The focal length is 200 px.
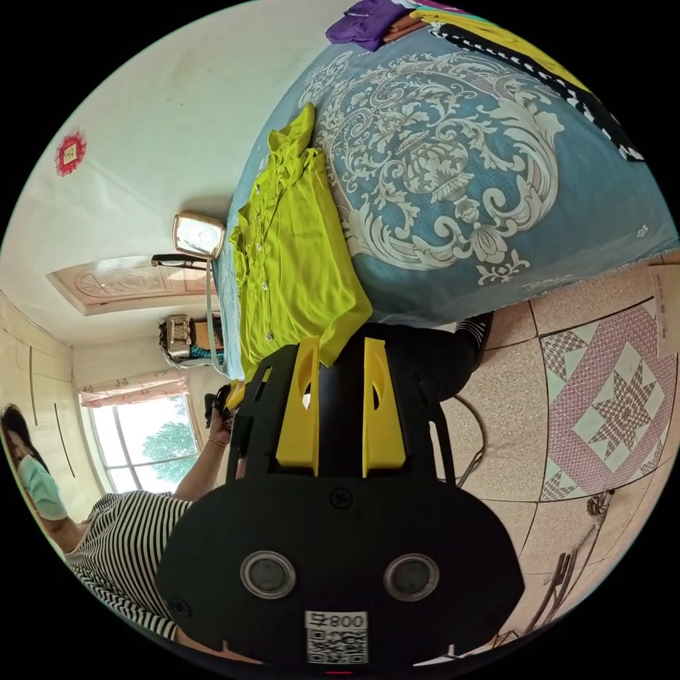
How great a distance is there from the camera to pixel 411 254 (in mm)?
218

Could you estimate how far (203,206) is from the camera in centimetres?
110.7

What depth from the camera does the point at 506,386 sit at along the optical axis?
648 mm

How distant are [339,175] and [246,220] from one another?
0.74 meters

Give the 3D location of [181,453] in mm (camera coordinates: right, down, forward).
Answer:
(-3563, 2426, 3166)

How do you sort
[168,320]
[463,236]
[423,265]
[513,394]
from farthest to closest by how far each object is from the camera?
[168,320] > [513,394] > [423,265] > [463,236]

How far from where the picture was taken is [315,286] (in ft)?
1.20

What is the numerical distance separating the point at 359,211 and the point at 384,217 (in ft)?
0.19

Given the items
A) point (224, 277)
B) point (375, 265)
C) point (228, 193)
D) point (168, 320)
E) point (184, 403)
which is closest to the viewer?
point (375, 265)

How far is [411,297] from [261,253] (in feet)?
2.00

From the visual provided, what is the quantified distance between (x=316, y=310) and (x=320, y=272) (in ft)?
0.24

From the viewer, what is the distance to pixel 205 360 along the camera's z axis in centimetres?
318.0

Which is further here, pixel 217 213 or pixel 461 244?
pixel 217 213

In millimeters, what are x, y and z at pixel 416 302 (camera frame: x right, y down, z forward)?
(113, -62, 278)

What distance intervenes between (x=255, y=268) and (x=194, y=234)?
124.2 cm

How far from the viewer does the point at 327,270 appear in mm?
330

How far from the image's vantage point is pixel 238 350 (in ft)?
3.62

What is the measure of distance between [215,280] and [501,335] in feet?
7.10

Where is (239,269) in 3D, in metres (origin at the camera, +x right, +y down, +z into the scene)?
(-0.489, -0.363, 0.846)

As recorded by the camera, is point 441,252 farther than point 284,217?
No

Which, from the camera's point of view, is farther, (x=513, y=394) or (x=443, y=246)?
(x=513, y=394)

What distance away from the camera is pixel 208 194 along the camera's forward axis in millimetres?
1018

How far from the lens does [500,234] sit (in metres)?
0.15
